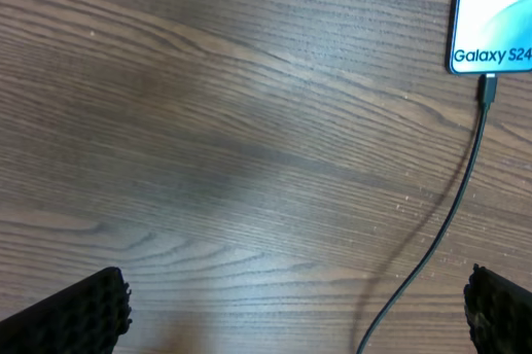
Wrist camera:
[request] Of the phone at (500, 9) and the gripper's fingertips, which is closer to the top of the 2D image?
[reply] the phone at (500, 9)
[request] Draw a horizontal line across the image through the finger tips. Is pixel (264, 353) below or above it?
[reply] below
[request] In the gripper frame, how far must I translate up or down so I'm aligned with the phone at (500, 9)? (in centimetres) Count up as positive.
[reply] 7.1
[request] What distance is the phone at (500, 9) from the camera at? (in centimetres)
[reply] 24.5
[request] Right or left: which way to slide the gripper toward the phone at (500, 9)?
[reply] right
